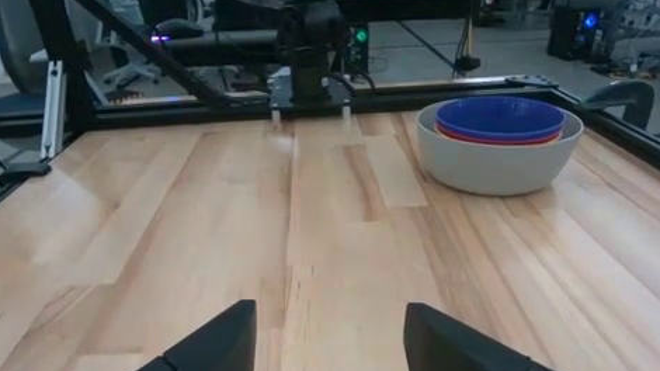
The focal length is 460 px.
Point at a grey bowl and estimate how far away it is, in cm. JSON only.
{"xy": [486, 169], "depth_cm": 43.0}
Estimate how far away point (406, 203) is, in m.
0.449
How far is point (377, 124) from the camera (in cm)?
65.5
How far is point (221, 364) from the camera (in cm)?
7.2
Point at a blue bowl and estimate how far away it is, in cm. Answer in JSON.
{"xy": [489, 118], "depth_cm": 50.3}
